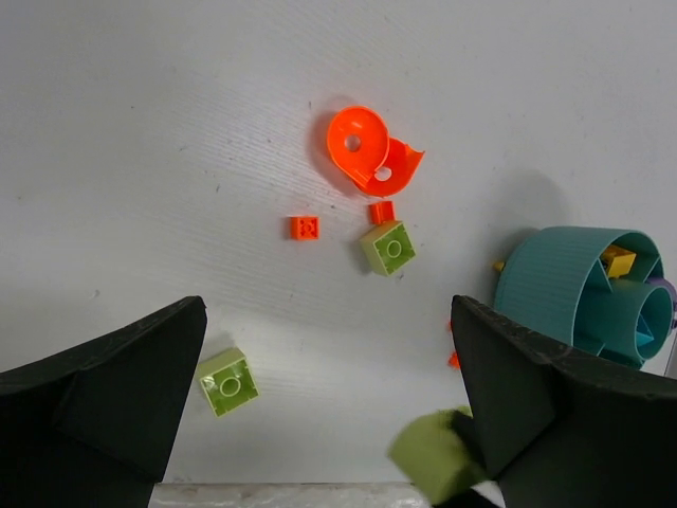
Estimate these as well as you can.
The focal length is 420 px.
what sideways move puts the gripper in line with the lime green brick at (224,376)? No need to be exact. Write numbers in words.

left: seven centimetres

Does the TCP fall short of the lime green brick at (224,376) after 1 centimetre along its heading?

yes

